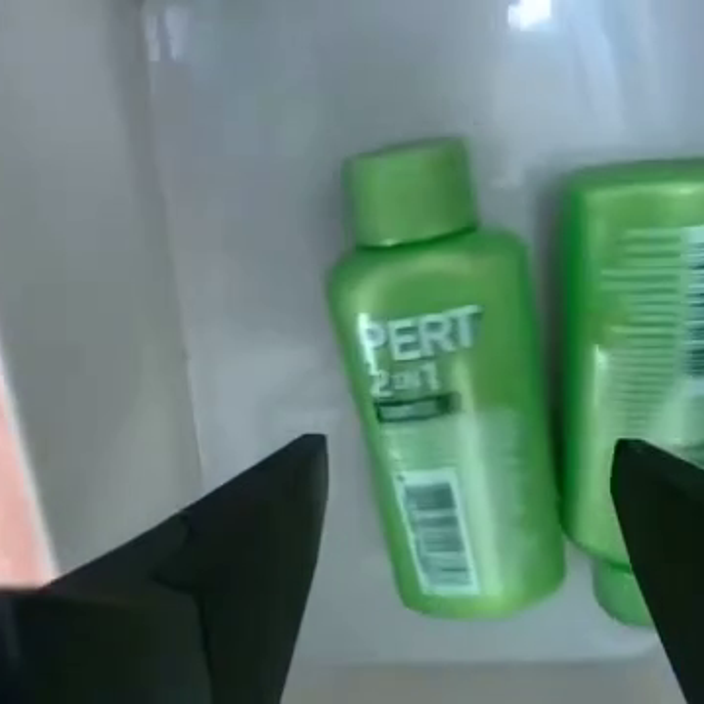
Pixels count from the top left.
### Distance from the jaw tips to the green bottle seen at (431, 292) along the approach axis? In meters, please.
0.011 m

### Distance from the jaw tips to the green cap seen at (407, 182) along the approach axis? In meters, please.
0.014 m

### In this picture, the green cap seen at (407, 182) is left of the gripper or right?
left

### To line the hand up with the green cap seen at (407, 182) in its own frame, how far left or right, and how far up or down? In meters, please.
left by 0.012 m, then up by 0.045 m

